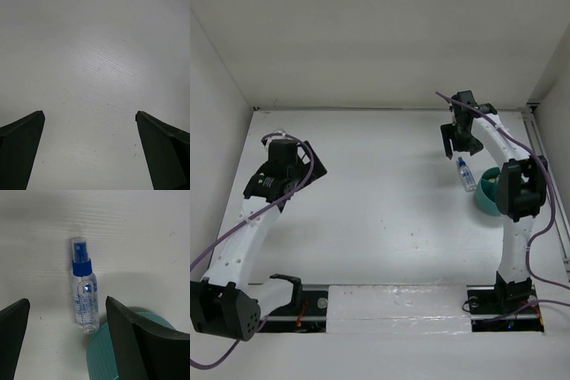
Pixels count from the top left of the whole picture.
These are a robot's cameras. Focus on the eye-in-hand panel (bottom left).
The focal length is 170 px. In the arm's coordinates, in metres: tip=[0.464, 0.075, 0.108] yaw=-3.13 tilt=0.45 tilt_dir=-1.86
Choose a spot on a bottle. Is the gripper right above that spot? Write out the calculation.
Bottle: at (84, 293)
Spot straight below the gripper: (60, 268)
Gap right in the picture ≈ 0.026 m
Gap up in the picture ≈ -0.025 m
Picture right, in the arm's axes = (cos(yaw), sin(yaw)) = (cos(-3.13), sin(-3.13)) = (-1.000, -0.012)
Picture up, in the arm's axes = (-sin(yaw), cos(yaw)) = (0.012, -1.000)
Move = gap right × picture right + gap up × picture up = 0.026 × (-1.000, -0.012) + (-0.025) × (0.012, -1.000) = (-0.026, 0.025) m
Goal = tip + move = (0.464, 0.075) + (-0.026, 0.025) = (0.438, 0.100) m
Distance to move = √((-0.026)² + 0.025²) = 0.036 m
Lined up (within 0.02 m)? 0.036 ≥ 0.02, so no
